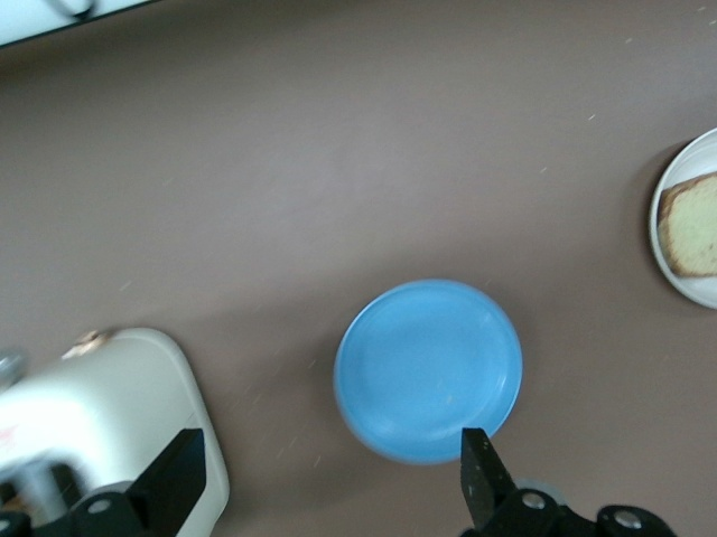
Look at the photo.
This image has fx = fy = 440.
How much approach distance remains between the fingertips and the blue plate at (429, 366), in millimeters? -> Around 307 millimeters
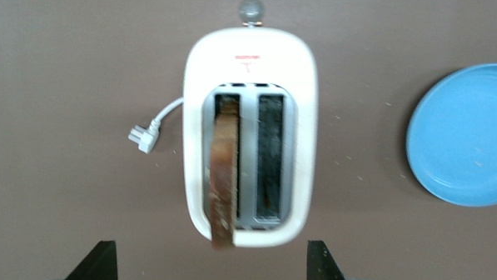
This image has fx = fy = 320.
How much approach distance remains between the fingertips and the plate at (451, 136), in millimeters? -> Around 290 millimeters
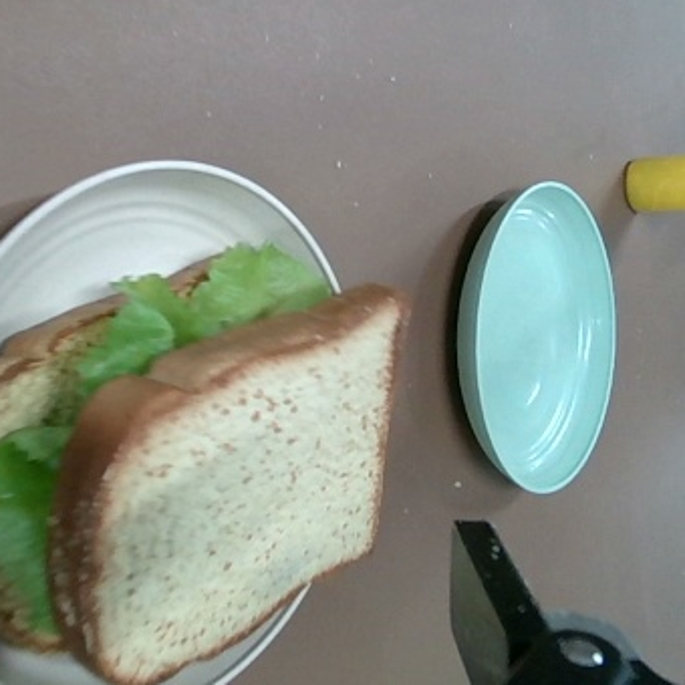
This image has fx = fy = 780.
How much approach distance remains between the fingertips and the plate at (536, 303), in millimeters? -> Around 379 millimeters
